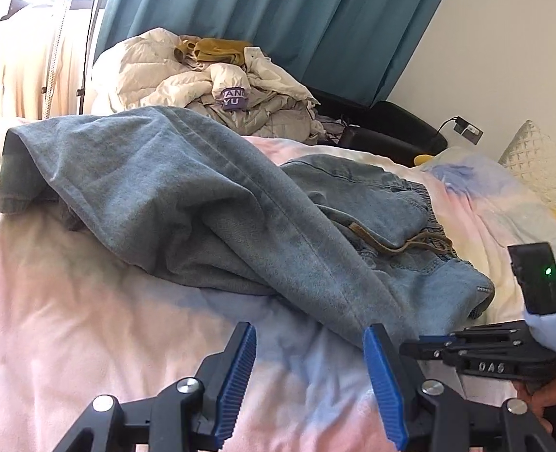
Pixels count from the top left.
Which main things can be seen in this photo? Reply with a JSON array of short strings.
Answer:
["jeans", "bed cover", "pile of clothes", "curtain", "wall", "robot grippers"]
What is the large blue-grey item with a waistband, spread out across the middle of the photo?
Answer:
It is a pair of denim trousers.
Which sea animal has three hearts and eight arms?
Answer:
An octopus has three hearts and eight arms.
How far from the camera would you say pixel <518, 447> is? Give it in inches. Tell me briefly.
Answer:
Looks like 1.5 inches.
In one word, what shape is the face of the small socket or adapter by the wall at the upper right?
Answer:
Rectangular
Need depth of the spot at <538, 277> from the camera. Give it in inches. Tell me briefly.
Answer:
Close to 6.0 inches.
